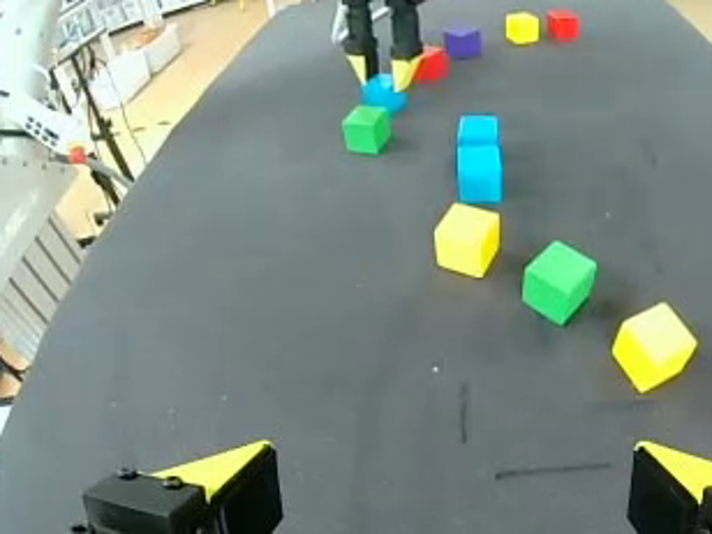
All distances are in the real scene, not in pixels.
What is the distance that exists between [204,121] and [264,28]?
1.015 ft

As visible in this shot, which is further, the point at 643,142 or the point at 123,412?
the point at 643,142

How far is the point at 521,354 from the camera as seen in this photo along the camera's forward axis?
0.254 meters

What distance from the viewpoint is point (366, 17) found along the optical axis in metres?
0.415

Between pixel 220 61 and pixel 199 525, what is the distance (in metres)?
3.243

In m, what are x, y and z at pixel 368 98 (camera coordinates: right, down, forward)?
(0.007, -0.161, 0.450)

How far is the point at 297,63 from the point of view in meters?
0.598

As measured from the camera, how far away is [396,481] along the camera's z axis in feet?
0.729

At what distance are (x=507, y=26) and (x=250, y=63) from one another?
348 millimetres

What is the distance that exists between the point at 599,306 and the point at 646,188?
0.128 m

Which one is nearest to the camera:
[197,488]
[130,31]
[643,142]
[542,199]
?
[197,488]

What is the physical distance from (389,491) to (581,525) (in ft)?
0.306

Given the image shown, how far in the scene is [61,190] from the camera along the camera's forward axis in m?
0.647

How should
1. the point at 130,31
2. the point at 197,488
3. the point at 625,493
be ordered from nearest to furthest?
1. the point at 197,488
2. the point at 625,493
3. the point at 130,31

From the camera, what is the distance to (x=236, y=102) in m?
0.550

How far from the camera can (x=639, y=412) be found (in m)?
0.212

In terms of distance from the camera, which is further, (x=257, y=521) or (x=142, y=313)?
(x=142, y=313)

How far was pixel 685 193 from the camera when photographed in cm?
31.0

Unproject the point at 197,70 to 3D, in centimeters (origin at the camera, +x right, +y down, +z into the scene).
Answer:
(-107.5, -123.9, 286.9)

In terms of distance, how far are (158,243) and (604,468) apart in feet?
1.204

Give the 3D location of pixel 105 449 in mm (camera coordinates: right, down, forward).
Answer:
(-167, 111, 269)

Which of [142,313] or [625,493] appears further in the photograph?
[142,313]

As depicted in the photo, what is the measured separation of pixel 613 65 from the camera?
0.462m
